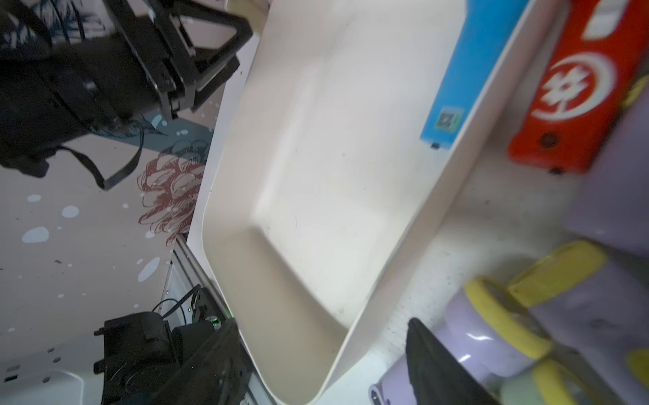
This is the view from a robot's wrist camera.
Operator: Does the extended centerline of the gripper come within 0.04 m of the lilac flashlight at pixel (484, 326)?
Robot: no
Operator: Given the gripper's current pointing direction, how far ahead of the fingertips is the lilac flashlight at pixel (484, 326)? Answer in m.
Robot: 0.021 m
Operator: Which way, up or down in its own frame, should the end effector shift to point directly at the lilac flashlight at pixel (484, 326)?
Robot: down
